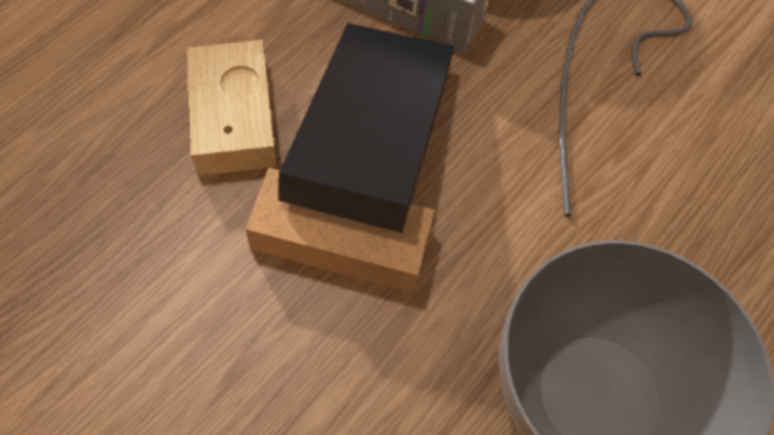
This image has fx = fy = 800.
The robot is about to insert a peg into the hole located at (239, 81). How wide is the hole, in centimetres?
2.9 centimetres
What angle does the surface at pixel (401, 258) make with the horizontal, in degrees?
0 deg
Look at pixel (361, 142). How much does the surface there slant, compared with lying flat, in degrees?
13 deg
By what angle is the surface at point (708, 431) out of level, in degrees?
58 deg
